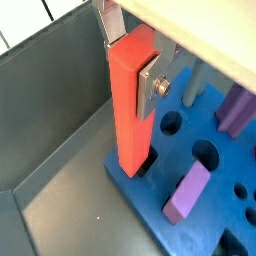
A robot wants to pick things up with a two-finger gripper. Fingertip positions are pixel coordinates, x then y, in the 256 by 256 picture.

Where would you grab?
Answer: [[169, 179], [197, 212]]

